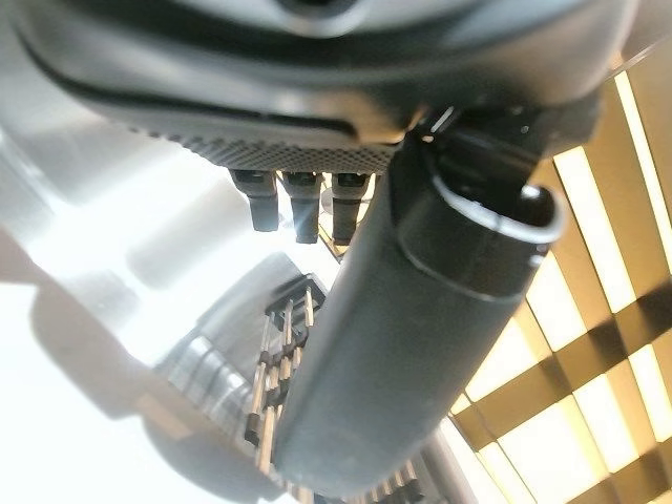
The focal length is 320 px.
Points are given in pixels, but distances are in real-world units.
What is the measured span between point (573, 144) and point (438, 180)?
0.98 inches

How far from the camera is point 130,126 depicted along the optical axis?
6.1 centimetres

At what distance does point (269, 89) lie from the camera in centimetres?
5.0

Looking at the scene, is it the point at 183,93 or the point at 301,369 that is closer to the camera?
the point at 183,93

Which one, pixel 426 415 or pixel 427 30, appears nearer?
pixel 427 30

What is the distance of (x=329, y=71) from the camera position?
1.83 inches

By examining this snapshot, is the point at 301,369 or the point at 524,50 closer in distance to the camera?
the point at 524,50

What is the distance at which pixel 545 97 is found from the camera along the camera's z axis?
5.0 cm

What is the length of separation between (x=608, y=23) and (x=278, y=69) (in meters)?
0.047

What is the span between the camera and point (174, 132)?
64 millimetres

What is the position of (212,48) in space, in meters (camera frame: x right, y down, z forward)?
(-0.019, -0.030, 0.044)

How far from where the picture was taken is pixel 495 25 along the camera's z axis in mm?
44

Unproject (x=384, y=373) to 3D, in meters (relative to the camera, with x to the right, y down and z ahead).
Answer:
(0.007, 0.021, 0.062)

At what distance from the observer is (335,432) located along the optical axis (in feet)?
0.248

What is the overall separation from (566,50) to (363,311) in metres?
0.049

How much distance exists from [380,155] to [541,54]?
4.0cm

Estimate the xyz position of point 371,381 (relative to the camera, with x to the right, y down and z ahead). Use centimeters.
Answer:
(0.4, 2.3, 6.4)

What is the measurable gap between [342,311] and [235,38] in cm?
4.6

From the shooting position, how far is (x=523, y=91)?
0.049 meters

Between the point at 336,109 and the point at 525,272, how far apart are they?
0.041m

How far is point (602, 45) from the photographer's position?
0.142 feet
